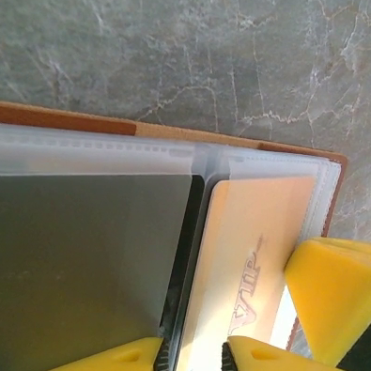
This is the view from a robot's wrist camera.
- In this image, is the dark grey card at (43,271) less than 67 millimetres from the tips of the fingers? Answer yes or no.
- Yes.
